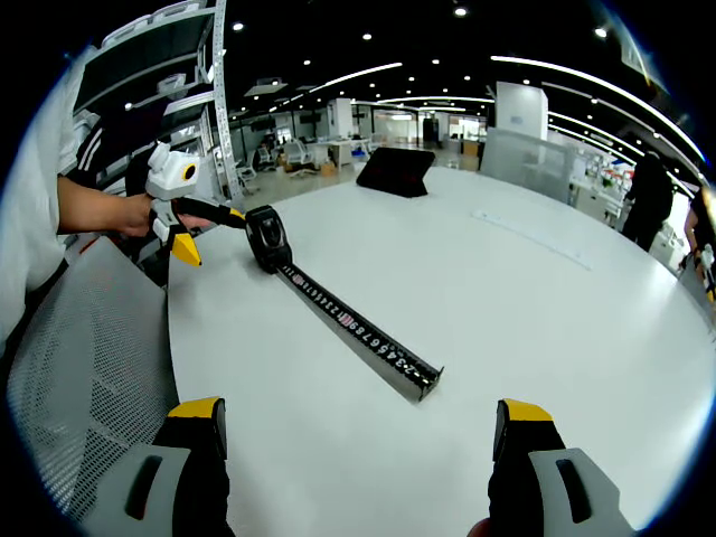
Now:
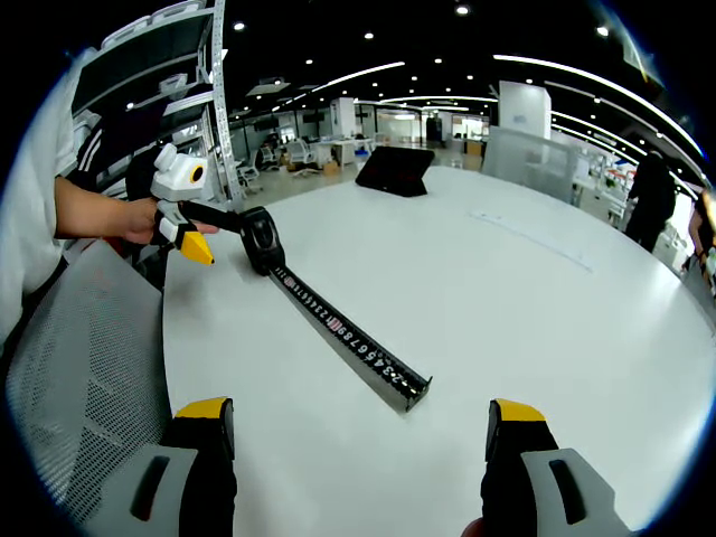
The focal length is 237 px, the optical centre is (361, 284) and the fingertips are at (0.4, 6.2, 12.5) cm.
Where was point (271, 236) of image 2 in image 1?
[279, 235]
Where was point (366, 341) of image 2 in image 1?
[378, 335]
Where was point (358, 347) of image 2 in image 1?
[370, 341]
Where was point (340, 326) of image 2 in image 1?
[352, 321]
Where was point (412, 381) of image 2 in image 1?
[424, 372]
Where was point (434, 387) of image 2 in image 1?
[445, 377]
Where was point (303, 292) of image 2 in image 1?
[313, 289]
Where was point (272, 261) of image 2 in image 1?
[280, 259]
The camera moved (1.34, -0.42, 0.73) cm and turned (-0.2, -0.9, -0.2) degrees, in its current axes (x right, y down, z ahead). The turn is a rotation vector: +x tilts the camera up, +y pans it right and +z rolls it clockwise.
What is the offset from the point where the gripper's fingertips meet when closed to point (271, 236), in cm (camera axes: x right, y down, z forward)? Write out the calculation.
Same point in image 1: (279, 235)
Lens distortion: too large to triangulate
Estimated depth: about 29.4 cm
Right of the camera: about -11.9 cm
Down from the camera: about -6.4 cm
Offset = (right, down, depth) - fingertips = (-11.9, -6.4, 29.4) - (0.4, 6.2, 12.5) = (-12.3, -12.6, 16.9) cm
Between the fingers? no
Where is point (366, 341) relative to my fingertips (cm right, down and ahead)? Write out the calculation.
Same point in image 1: (378, 335)
Lens distortion: small
Without the rotation = (378, 335) rotated by (0.2, 0.9, 0.2) degrees = (382, 334)
Disparity in x = 382 - 366 = 16 px
Pixels from centre = 382 - 361 = 21 px
Depth = (focal length * move right - pixels from centre * move ahead) / disparity = (237 * 1.34 - 21 * 0.73) / 16 = (317.58 - 15.33) / 16 = 302.25 / 16 = 18.9 cm
Right of the camera = (x - centre x) * depth / focal length = (366 - 361) * 18.9 / 237 = 0.4 cm
Down from the camera = (y - centre y) * depth / focal length = (341 - 284) * 18.9 / 237 = 4.5 cm
Offset = (right, down, depth) - fingertips = (0.4, 4.5, 18.9) - (0.4, 6.2, 12.5) = (0.0, -1.7, 6.4) cm
Between the fingers? no
